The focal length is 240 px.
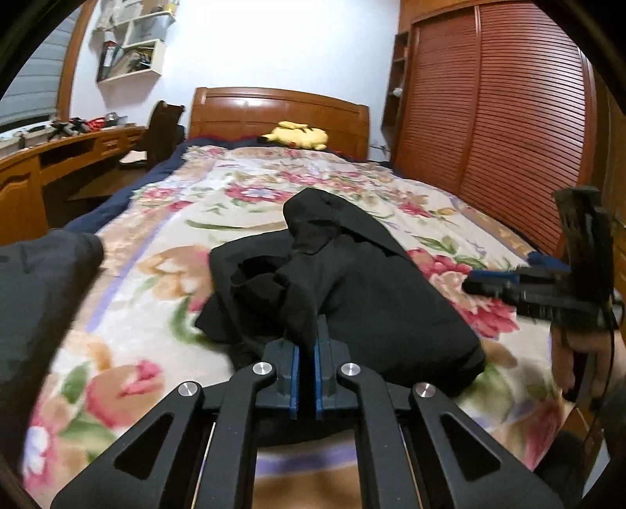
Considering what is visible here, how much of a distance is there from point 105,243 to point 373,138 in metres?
2.034

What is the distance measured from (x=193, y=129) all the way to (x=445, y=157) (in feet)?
5.454

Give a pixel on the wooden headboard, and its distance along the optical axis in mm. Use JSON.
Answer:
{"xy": [274, 113], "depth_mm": 1519}

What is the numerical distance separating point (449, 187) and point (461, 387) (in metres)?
1.241

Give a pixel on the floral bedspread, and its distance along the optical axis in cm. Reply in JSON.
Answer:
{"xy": [243, 195], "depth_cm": 61.9}

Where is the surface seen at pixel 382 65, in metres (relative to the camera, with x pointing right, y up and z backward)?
(0.635, 1.689, -1.488)

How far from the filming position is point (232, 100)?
4.642 ft

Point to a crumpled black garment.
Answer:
[364, 281]

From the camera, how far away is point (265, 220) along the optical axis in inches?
19.74

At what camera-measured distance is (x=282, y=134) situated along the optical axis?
1.438m

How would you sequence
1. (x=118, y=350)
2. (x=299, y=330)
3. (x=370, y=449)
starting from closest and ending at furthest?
(x=370, y=449) < (x=299, y=330) < (x=118, y=350)

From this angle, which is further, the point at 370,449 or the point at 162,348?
the point at 162,348

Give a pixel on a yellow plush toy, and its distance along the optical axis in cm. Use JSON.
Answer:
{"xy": [297, 134], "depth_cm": 146.5}

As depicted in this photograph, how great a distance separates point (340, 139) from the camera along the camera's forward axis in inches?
67.11

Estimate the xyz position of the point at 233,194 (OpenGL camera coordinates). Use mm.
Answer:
(-201, 191, -623)

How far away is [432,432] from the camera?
0.049 metres

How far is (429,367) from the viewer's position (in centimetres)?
15.9

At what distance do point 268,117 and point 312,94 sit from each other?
401mm

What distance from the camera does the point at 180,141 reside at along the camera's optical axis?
1337 millimetres

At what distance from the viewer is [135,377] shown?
15.4 cm

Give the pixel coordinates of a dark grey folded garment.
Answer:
(35, 289)

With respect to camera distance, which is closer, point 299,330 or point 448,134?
point 299,330
